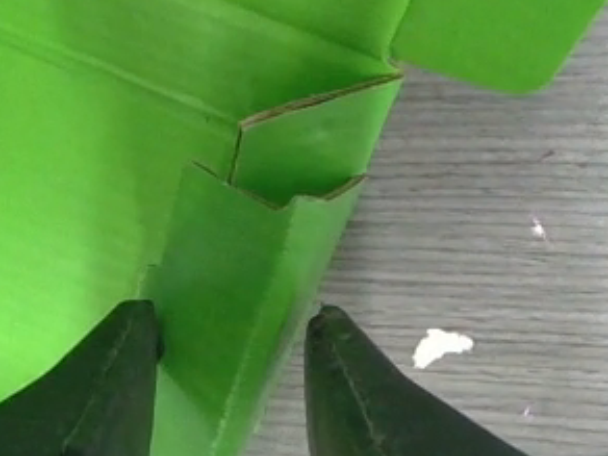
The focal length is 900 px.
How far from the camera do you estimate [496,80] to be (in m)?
0.123

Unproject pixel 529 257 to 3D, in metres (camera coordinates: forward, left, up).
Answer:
(0.155, -0.038, -0.005)

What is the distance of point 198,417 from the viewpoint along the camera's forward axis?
14.3 cm

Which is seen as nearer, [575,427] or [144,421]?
[144,421]

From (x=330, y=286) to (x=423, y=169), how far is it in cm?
2.7

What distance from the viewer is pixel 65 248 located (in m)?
0.156

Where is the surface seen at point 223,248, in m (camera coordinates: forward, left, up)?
(0.132, 0.012, -0.003)

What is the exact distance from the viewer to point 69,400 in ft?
0.326

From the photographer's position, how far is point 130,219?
0.152 metres

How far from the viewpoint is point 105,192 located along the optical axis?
15.1 cm

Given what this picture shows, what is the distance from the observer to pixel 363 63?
128mm

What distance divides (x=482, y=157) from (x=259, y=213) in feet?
0.142

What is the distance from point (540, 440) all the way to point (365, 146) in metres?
0.070

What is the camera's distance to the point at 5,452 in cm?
8.3

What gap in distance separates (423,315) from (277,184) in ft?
0.146

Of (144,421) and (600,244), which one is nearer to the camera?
(144,421)

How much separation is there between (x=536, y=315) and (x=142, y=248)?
0.225ft

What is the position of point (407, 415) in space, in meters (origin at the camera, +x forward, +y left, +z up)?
(0.097, -0.011, -0.020)

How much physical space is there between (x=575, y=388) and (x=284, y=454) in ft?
0.180

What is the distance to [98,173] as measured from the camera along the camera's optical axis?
0.150m

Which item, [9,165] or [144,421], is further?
[9,165]
